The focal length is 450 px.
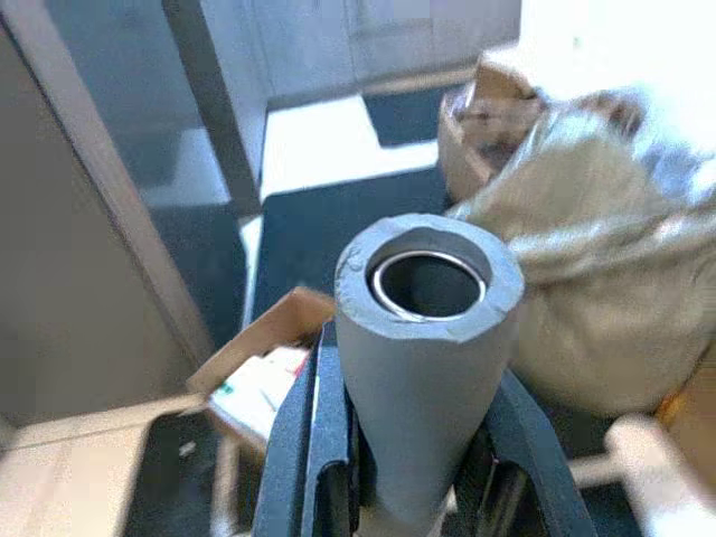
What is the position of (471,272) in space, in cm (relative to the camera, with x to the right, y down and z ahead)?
(1.7, 0.1, 6.7)

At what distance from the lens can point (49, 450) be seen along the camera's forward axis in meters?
1.003

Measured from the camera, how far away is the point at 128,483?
91.2 centimetres

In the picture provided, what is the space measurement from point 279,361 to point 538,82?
0.868 meters

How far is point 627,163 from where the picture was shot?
77.3 centimetres

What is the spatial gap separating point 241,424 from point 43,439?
1.889 ft

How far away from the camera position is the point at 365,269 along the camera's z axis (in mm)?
64

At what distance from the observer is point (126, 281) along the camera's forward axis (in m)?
0.834

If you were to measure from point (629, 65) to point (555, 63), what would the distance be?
0.159 metres

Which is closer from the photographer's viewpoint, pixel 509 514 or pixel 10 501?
pixel 509 514

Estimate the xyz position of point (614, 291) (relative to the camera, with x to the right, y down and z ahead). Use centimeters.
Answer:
(39.7, 3.9, 70.3)

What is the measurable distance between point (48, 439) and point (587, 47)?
161.7 cm

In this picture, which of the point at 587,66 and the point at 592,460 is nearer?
the point at 592,460

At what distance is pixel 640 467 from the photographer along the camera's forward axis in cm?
78.8

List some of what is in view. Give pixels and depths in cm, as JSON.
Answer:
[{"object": "broom", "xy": [429, 326], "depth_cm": 5.6}]

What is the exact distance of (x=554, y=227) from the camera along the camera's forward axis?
2.516 ft

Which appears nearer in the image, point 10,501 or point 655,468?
point 655,468

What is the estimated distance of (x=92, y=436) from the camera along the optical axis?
101.3cm
